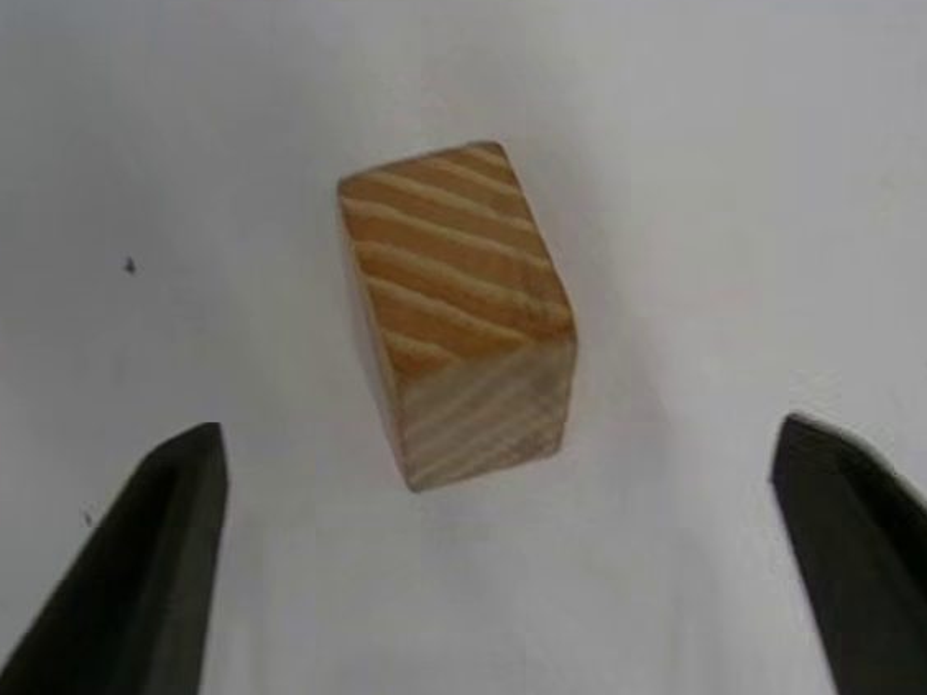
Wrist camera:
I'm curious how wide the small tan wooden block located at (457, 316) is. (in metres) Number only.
0.025
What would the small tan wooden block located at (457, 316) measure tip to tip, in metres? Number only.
0.047
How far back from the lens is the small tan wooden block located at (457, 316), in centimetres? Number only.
13.4
